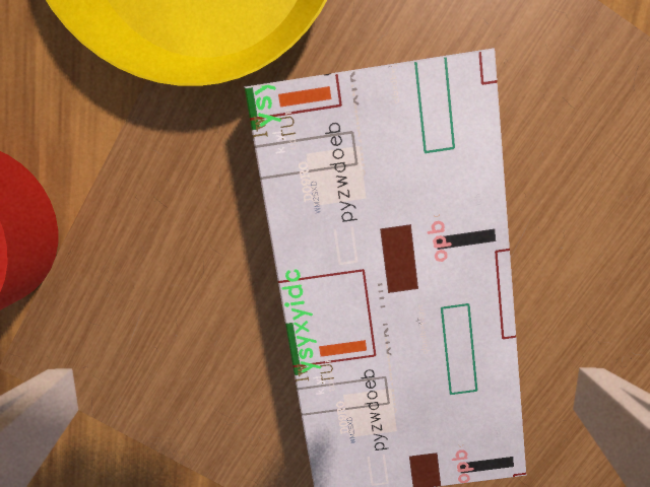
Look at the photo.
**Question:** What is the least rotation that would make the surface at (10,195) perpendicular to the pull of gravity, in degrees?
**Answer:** 90 degrees

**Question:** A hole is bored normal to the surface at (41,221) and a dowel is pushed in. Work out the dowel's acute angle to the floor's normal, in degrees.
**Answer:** 90 degrees

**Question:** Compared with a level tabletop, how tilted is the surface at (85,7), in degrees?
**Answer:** 63 degrees

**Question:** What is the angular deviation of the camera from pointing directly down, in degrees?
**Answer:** 12 degrees

